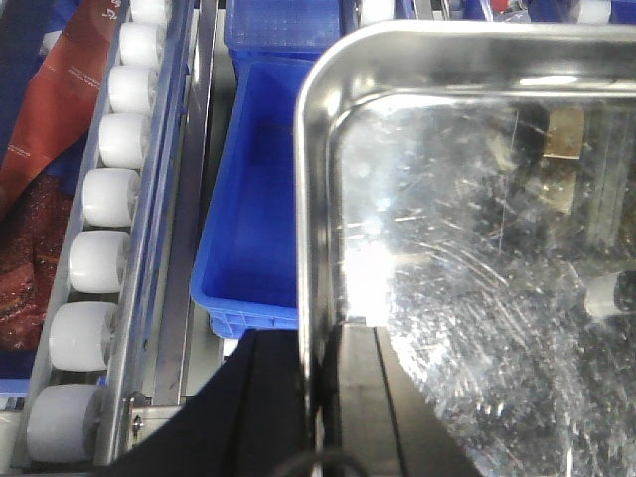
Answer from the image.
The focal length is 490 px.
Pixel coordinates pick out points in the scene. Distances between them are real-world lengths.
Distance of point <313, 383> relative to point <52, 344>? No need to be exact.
I get 0.16 m.
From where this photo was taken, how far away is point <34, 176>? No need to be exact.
Looks like 0.58 m.
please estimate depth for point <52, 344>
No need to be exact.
Estimated at 0.22 m.
